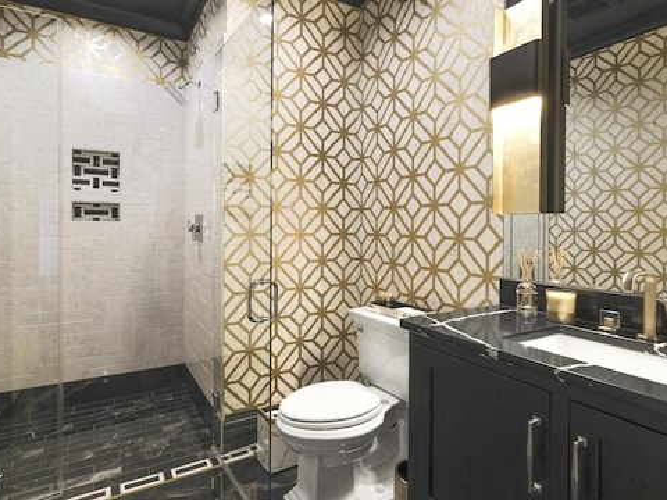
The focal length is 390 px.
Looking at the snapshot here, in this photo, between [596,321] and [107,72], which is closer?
[596,321]

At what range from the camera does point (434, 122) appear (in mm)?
2050

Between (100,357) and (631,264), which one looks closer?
(631,264)

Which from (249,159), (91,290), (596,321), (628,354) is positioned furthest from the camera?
(91,290)

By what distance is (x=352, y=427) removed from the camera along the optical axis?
63.1 inches

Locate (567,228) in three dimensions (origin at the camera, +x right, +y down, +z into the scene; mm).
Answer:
(879, -81, 1524)

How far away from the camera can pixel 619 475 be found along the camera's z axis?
827 mm

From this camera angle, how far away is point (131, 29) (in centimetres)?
228

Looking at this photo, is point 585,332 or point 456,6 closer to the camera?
point 585,332

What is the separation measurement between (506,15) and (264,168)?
1192mm

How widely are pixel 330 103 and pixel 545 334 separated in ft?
5.84

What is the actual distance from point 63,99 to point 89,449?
1714mm

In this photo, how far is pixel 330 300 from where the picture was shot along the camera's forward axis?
2.47 meters

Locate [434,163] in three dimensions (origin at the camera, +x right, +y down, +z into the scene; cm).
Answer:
(52, -45, 206)

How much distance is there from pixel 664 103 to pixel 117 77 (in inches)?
94.4

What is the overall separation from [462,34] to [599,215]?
106 centimetres

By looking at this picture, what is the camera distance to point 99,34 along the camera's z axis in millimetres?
2154

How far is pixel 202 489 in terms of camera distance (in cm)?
182

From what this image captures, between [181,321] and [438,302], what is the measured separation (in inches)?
55.0

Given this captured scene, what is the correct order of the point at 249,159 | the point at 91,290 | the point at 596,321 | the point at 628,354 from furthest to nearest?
the point at 91,290, the point at 249,159, the point at 596,321, the point at 628,354

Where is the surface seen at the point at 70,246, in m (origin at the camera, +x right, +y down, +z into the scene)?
(-1.32, -0.02, 1.91)

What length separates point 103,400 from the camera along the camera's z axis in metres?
2.01

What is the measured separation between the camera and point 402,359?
1.82 metres
